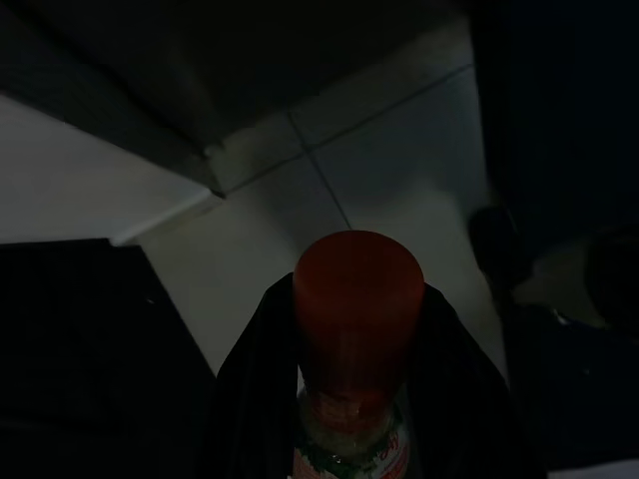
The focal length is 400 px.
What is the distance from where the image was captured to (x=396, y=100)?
26.58 inches

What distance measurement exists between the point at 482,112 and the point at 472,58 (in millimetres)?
91

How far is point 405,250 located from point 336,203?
611 millimetres

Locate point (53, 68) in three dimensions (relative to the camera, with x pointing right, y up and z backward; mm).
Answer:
(-170, 109, -254)

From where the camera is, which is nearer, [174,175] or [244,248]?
[174,175]

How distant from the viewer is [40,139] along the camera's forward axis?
250mm

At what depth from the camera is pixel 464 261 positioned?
69.2cm

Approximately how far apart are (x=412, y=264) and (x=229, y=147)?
0.648 metres

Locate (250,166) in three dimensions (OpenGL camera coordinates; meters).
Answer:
(-0.120, 0.124, -0.684)

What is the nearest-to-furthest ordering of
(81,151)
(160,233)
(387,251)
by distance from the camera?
(387,251)
(81,151)
(160,233)

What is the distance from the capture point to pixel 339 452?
0.099 metres

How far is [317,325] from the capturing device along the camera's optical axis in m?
0.074

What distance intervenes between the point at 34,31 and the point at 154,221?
34.9 centimetres

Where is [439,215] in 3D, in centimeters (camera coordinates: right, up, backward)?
(20.3, 4.1, -68.7)

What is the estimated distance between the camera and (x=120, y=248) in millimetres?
590

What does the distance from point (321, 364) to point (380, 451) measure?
3.6cm

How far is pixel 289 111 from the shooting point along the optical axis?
0.679 metres

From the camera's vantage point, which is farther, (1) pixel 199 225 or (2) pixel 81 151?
(1) pixel 199 225

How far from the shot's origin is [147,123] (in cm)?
42.4

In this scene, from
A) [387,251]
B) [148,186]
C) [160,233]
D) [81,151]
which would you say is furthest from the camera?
[160,233]

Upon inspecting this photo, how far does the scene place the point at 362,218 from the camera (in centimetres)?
69.0
